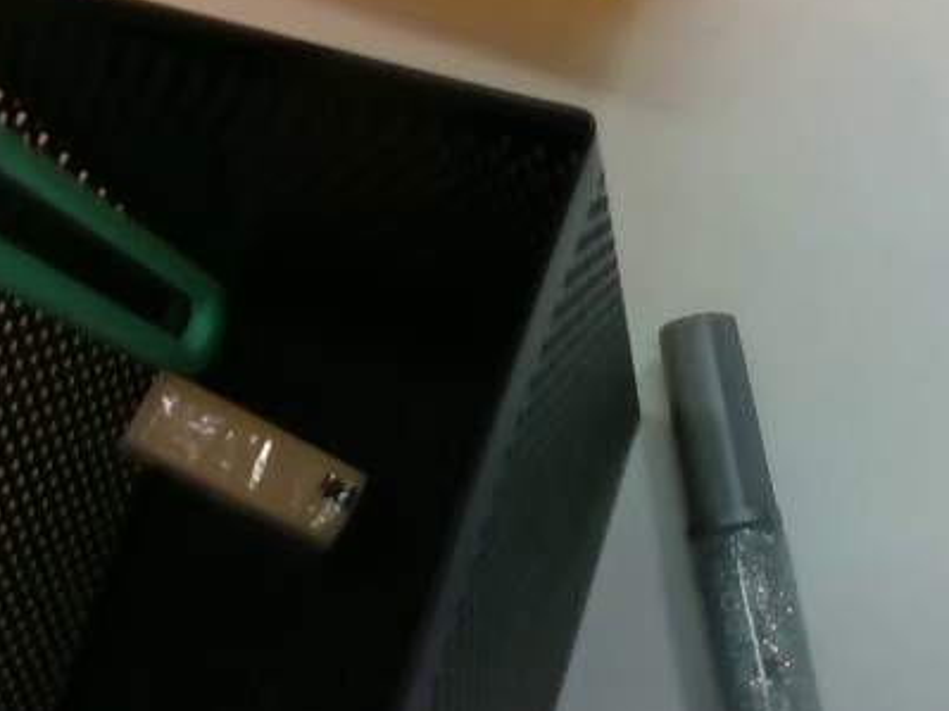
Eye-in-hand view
Tell me how wide the small tan eraser is. I need it in inches. Return JSON. Answer: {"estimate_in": 0.5}
Using depth, how far is the glue pen located at (762, 640) from the green-and-white art knife located at (17, 210) in inches? Return JSON. Answer: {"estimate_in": 4.4}
Length of the small tan eraser in inches? Return JSON. Answer: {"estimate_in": 1.2}
How far away does the glue pen sit from the point where this was shot in inches? Return JSON. Answer: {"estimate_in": 8.1}
